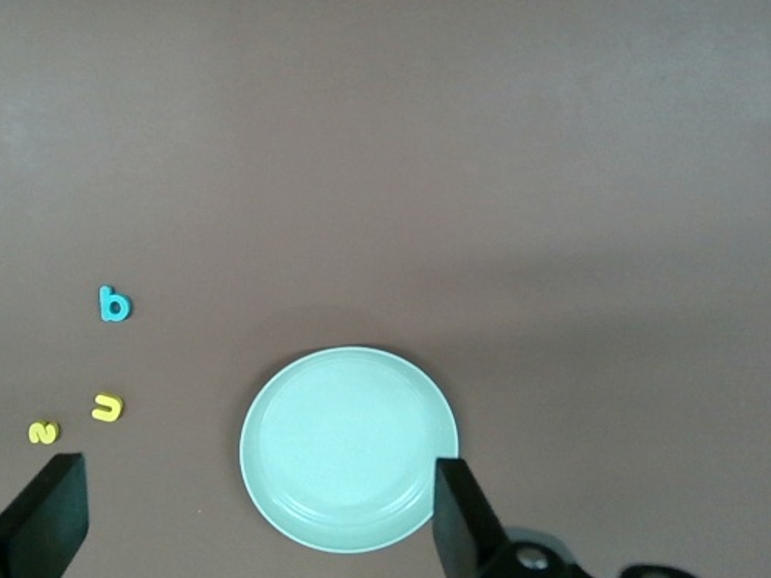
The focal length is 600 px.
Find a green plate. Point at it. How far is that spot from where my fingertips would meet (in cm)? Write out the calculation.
Where the fingertips would meet: at (265, 471), depth: about 16.4 cm
Green plate: at (350, 448), depth: about 56.0 cm
Forward = object depth - fingertip depth = 56.0 - 16.4 = 39.6 cm
Right of the fingertips: about 5.5 cm
Down from the fingertips: about 12.3 cm
Distance = sqrt(forward^2 + right^2 + down^2) = sqrt(39.6^2 + 5.5^2 + 12.3^2) = 41.8 cm
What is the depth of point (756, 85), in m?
0.524
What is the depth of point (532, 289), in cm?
54.6
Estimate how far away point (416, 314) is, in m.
0.548
